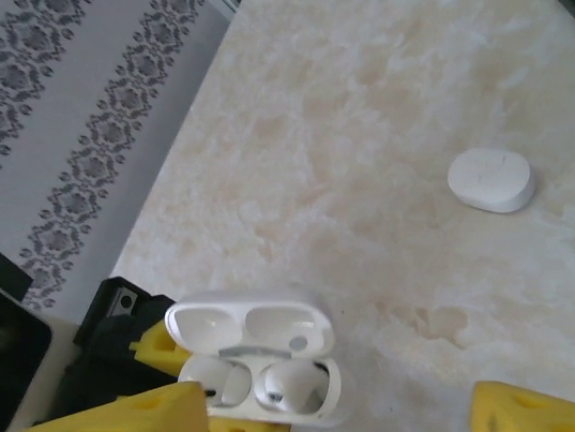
Which half of the photo could be discarded by mistake without losing the white pebble case @ (488, 179), right or left?
Answer:
left
If the white pebble case @ (488, 179) were slid straight up to the top edge of the photo, would it still be in the left half?
Answer:
no
